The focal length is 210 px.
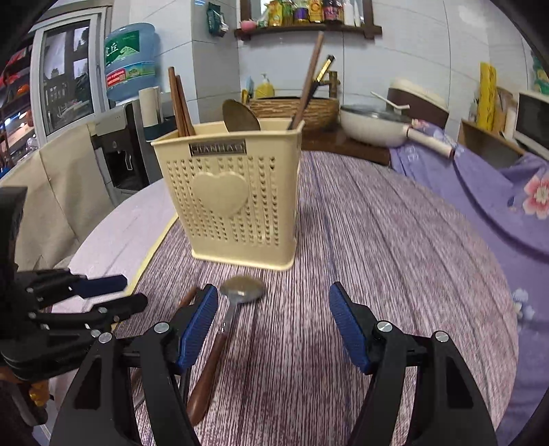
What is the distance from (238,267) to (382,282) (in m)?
0.172

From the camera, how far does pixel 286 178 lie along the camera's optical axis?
167 millimetres

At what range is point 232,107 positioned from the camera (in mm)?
180

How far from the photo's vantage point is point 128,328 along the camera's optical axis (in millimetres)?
175

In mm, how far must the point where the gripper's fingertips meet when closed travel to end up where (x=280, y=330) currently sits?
79

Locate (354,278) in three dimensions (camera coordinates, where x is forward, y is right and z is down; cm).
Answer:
(22.5, 9.3, 5.4)

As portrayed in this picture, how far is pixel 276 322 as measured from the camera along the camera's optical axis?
0.625ft

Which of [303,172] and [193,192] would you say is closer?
[193,192]

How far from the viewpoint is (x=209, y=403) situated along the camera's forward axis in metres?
0.125

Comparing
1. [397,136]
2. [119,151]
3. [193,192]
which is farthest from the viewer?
[119,151]

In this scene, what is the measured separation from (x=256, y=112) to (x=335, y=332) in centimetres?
80.0

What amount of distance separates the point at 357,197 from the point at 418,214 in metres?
0.121

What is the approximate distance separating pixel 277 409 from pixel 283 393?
16 millimetres

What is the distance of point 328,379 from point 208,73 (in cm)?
112.0

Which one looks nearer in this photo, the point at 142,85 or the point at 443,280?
the point at 443,280

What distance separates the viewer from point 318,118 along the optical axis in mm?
700

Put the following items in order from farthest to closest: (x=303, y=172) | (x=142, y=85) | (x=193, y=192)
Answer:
1. (x=142, y=85)
2. (x=303, y=172)
3. (x=193, y=192)

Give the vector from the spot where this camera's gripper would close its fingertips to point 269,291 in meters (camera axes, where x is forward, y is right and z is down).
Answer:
(0.091, -0.006, 0.028)

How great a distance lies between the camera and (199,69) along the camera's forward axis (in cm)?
69.6

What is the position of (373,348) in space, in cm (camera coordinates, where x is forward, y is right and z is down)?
(6.1, 3.6, 4.2)

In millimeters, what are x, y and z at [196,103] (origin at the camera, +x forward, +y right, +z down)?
(774, -351, -576)

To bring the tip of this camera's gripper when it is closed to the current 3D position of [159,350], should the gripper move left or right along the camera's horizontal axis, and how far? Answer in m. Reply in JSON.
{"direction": "left", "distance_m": 0.043}

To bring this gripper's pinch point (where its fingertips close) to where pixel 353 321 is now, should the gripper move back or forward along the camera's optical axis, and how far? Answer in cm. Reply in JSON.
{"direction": "back", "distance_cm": 5.3}

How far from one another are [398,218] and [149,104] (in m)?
0.895

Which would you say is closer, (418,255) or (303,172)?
(418,255)

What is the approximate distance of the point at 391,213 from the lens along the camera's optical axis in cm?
32.2

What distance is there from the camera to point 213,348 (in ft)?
0.538
